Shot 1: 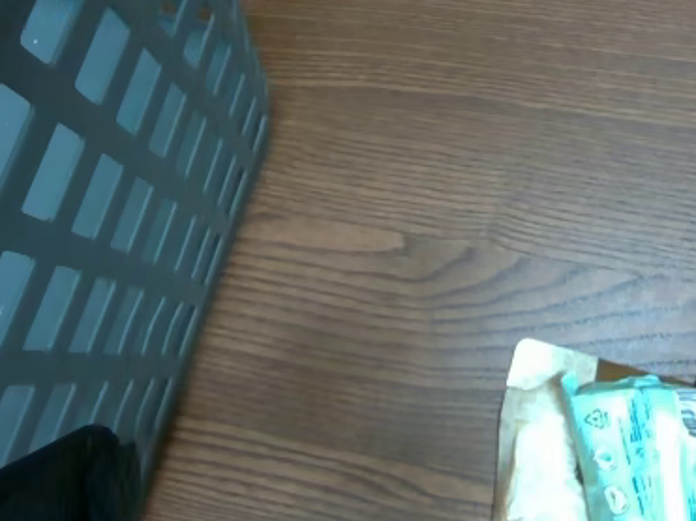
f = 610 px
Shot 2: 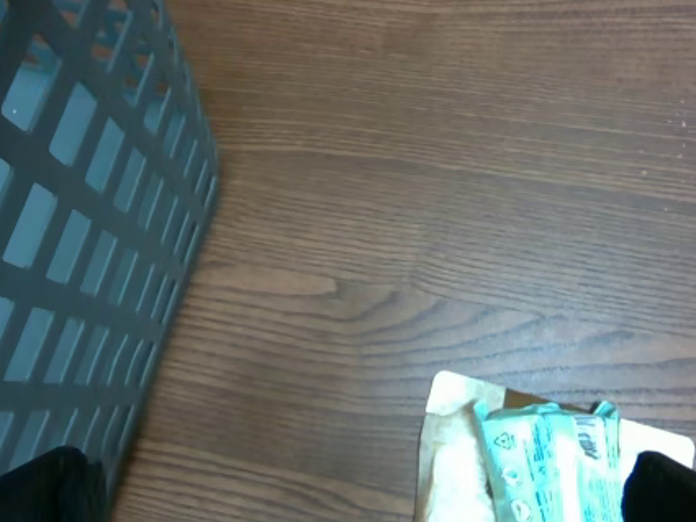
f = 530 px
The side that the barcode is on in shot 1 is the right.
